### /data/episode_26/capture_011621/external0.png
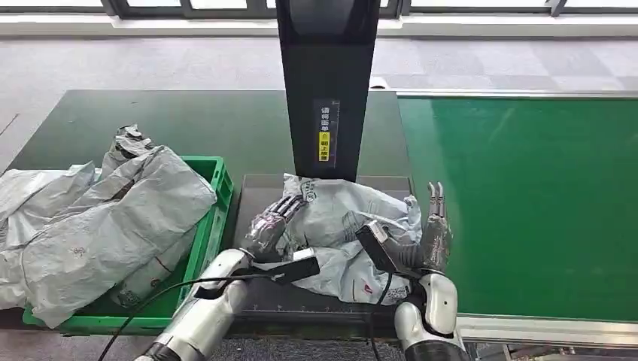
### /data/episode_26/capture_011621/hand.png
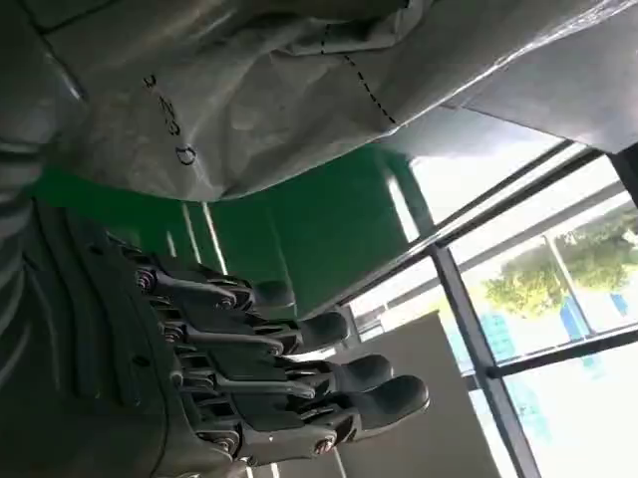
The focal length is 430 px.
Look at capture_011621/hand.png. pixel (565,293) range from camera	2.51 m
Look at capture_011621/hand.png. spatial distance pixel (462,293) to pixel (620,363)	0.97 m
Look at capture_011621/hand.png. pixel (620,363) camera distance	2.28 m
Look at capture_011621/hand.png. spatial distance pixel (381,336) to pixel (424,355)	0.37 m
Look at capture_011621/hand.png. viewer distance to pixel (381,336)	3.20 m
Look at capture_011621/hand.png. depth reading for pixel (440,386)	2.87 m
